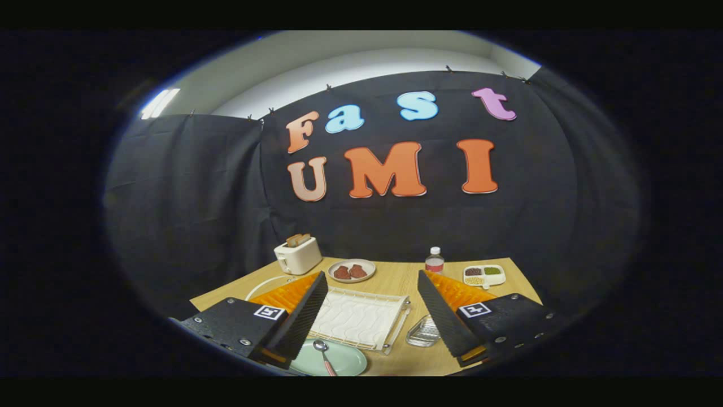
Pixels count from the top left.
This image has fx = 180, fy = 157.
Question: Distance between the wooden table at (395, 280) and the cream toaster at (297, 255) please
Answer in cm. Roughly is fine.
Answer: Approx. 40 cm

Question: Distance between the white tray at (484, 275) and the rack at (358, 319) please
Answer in cm. Roughly is fine.
Answer: Approx. 48 cm

Question: Distance between the small bottle at (434, 261) and the tan dish at (351, 269) please
Answer in cm. Roughly is fine.
Answer: Approx. 37 cm

Question: Distance between the surface at (519, 234) and the surface at (462, 232) please
Answer in cm. Roughly is fine.
Answer: Approx. 30 cm

Question: Distance between the surface at (395, 217) and the surface at (279, 155) please
Answer in cm. Roughly is fine.
Answer: Approx. 87 cm

Question: Distance between the surface at (327, 213) and the surface at (373, 146) please
Answer in cm. Roughly is fine.
Answer: Approx. 48 cm

Question: How far is the wooden table at (395, 280) from where the picture was taken, in cm? Roughly is fine.
Answer: Approx. 66 cm

